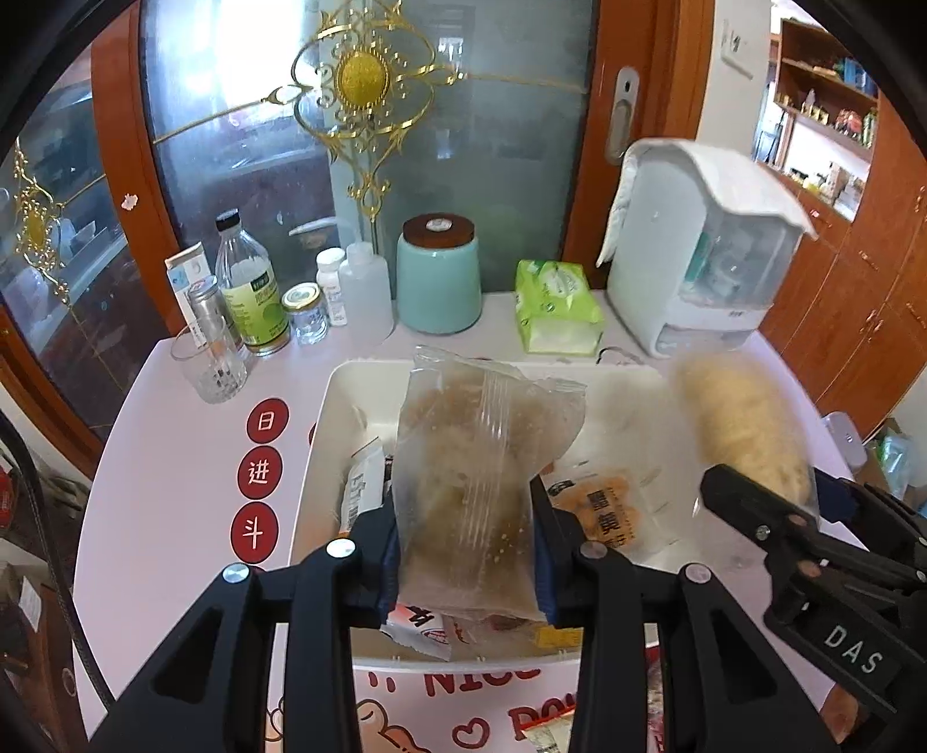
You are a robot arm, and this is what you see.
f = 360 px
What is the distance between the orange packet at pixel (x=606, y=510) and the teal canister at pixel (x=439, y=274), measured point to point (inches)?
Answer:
11.8 in
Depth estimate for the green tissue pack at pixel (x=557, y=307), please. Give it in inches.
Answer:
15.9 in
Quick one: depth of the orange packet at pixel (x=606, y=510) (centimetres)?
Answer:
26.4 cm
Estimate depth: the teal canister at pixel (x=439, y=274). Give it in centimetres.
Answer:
39.1 cm
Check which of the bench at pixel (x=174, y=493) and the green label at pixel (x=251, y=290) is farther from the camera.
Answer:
The green label
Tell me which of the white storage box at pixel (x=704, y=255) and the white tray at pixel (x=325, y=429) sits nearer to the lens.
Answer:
The white tray
